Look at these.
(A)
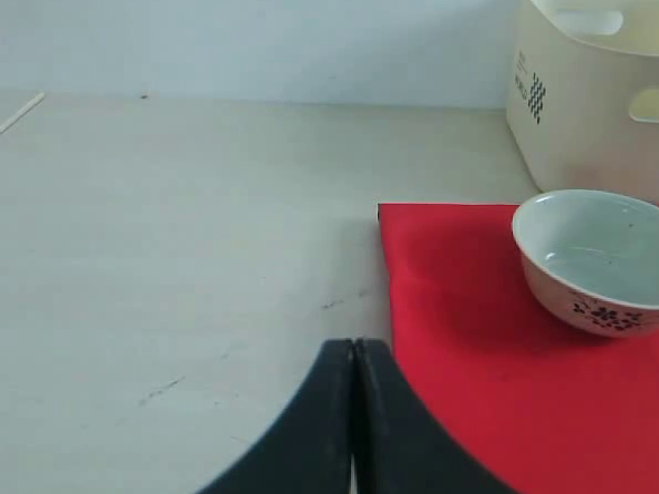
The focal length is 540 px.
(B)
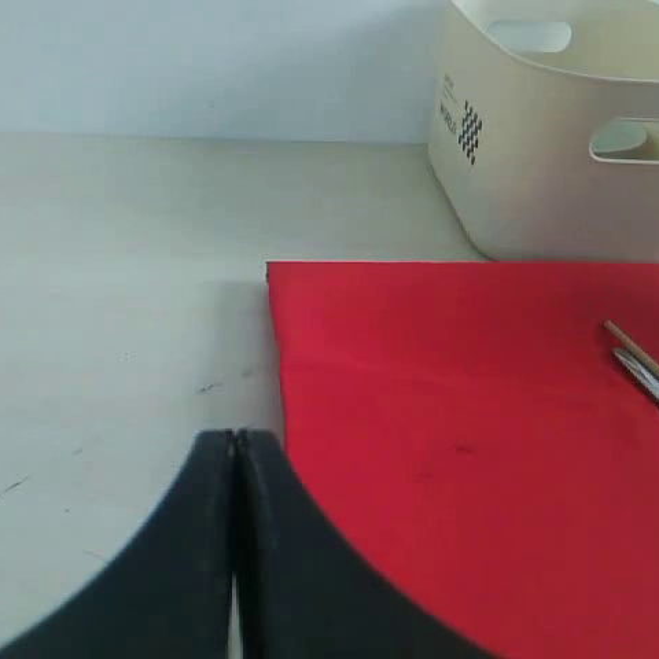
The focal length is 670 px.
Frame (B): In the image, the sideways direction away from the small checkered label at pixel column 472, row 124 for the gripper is left.
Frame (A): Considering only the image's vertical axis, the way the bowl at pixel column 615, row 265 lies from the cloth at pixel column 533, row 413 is up.
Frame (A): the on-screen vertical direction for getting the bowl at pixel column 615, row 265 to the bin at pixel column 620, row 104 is up
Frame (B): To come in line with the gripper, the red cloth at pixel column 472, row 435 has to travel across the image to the left.
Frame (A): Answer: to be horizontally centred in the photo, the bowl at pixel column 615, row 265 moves left.
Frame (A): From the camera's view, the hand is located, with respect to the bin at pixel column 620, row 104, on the left.
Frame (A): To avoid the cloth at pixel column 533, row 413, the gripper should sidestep left.
